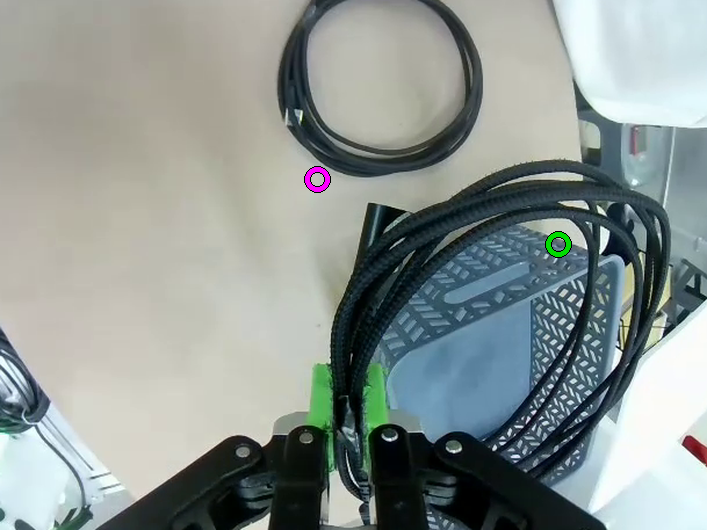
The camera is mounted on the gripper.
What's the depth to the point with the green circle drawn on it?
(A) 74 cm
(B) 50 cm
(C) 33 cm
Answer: (C) 33 cm
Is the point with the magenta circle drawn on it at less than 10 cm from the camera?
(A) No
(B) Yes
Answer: (A) No
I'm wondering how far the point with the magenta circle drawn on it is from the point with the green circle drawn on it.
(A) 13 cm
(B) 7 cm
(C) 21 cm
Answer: (C) 21 cm
